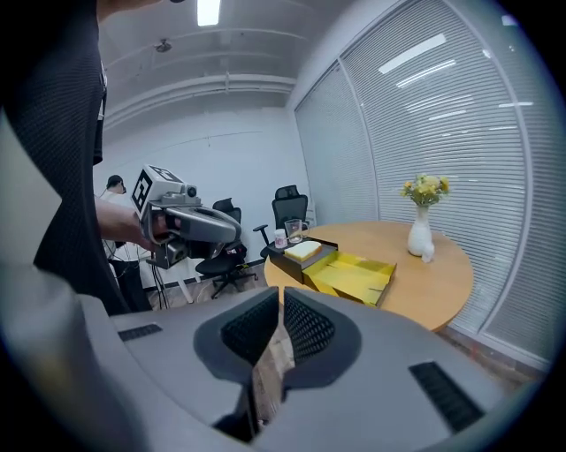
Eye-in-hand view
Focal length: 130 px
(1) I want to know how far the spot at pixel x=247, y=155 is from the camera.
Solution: Close to 6.1 ft.
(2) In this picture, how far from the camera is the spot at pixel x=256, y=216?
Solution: Somewhere near 6.6 ft.
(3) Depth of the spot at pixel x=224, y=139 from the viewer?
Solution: I'd say 5.7 ft.
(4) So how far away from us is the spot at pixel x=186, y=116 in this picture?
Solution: 4.9 ft or so.
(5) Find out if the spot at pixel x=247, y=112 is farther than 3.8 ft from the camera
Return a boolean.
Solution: true
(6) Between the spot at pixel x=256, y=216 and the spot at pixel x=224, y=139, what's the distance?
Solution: Close to 4.3 ft.
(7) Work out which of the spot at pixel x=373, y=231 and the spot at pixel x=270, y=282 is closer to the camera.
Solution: I'd say the spot at pixel x=270, y=282.
